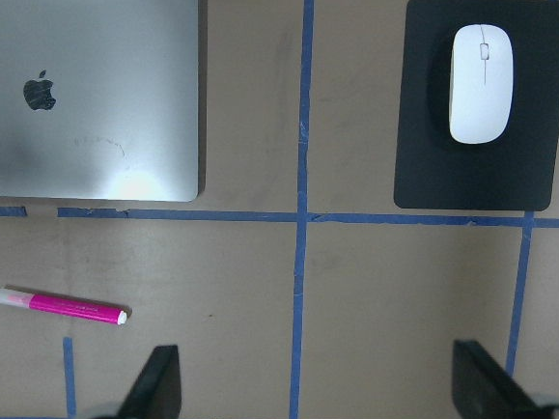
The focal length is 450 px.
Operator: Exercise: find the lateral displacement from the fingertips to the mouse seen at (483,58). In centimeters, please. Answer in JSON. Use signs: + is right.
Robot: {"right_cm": 17.3}
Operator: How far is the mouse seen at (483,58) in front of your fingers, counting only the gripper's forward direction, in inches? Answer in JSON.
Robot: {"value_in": 10.7}
